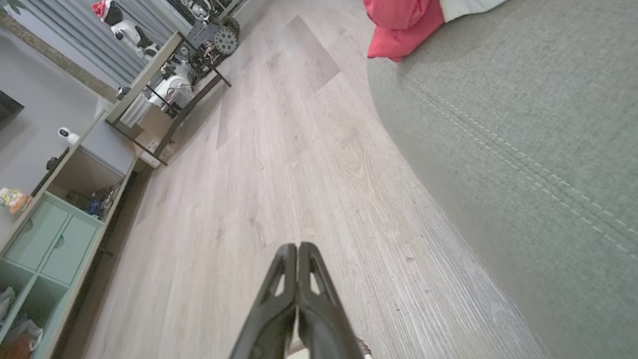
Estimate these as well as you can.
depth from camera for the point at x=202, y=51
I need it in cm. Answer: 324
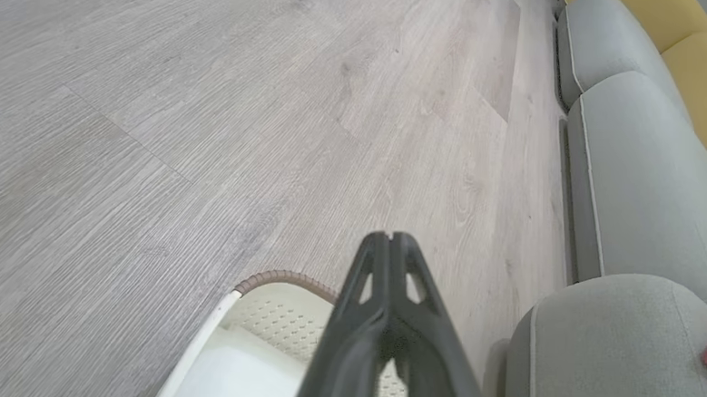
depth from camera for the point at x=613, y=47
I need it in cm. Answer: 174
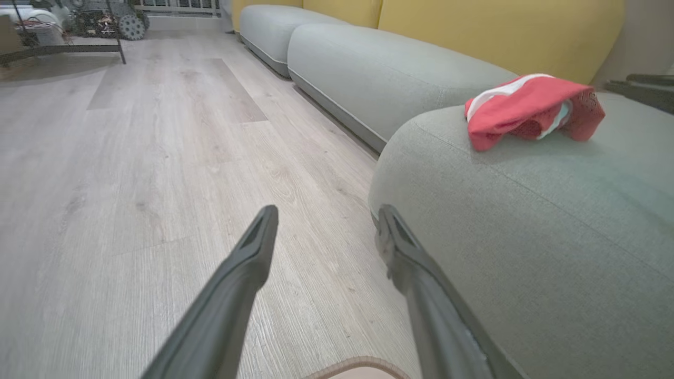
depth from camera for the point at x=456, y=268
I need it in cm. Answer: 42
